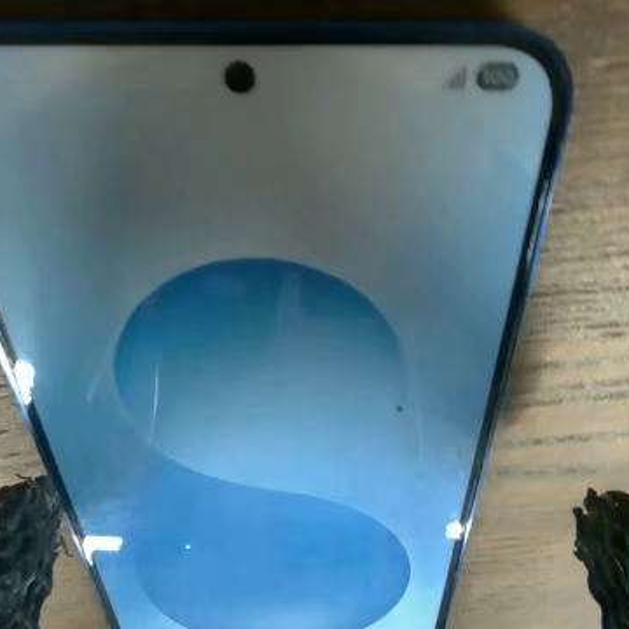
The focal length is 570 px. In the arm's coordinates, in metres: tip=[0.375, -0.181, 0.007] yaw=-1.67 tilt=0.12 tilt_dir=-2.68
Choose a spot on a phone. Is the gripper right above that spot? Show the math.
Phone: at (247, 198)
Going straight down, the gripper lands at: (323, 484)
Error right in the image ≈ -0.009 m
Error up in the image ≈ 0.053 m
Image right, in the arm's axes = (cos(yaw), sin(yaw)) = (cos(-1.67), sin(-1.67)) = (-0.099, -0.995)
Image up, in the arm's axes = (-sin(yaw), cos(yaw)) = (0.995, -0.099)
Move = error right · image right + error up · image up = -0.009 · (-0.099, -0.995) + 0.053 · (0.995, -0.099) = (0.054, 0.004) m
Target = tip + move = (0.375, -0.181) + (0.054, 0.004) = (0.429, -0.177) m
Distance to move = √(0.054² + 0.004²) = 0.054 m
Lined up (within 0.02 m)? 0.054 ≥ 0.02, so no
